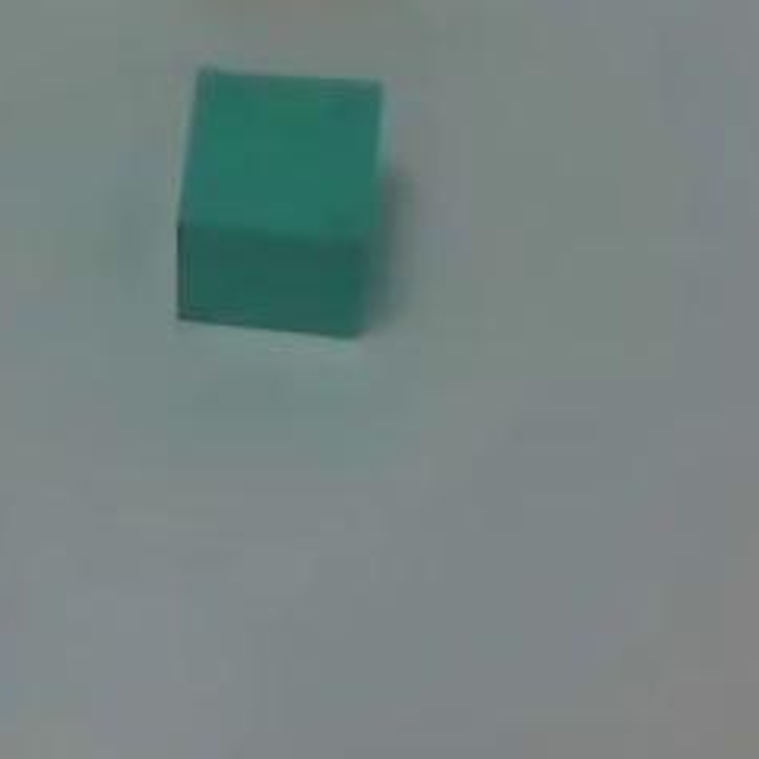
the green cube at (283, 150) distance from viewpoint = 15.6 inches
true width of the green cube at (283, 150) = 1.5 inches
